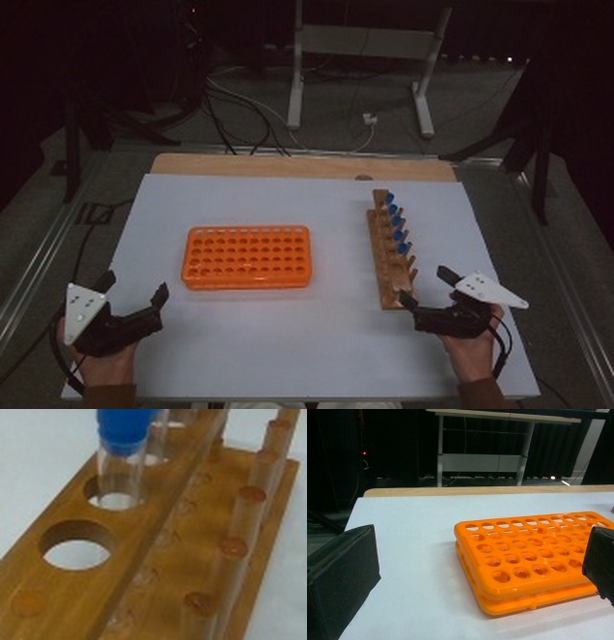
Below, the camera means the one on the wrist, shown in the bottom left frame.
Along the optical axis, what's the offset from pixel (172, 469) to pixel (224, 528)? Answer: 8.8 centimetres
Along the camera's viewing axis, how much farther is pixel (298, 620) than pixel (208, 604)? Answer: 9.7 centimetres
Quick one: depth of pixel (224, 600)? Answer: 17.5 centimetres
